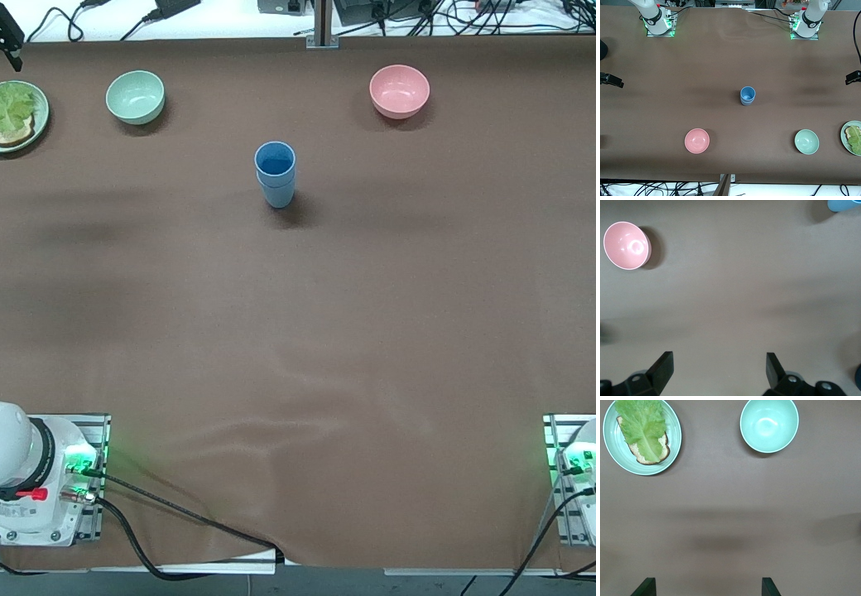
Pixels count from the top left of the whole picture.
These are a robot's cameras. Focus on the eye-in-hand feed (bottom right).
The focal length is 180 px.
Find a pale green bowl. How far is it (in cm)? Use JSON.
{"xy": [769, 424], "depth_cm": 44.9}
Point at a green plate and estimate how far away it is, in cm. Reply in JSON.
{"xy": [672, 423], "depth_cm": 45.8}
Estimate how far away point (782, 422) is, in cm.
43.9
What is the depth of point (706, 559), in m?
0.540
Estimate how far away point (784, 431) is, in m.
0.438
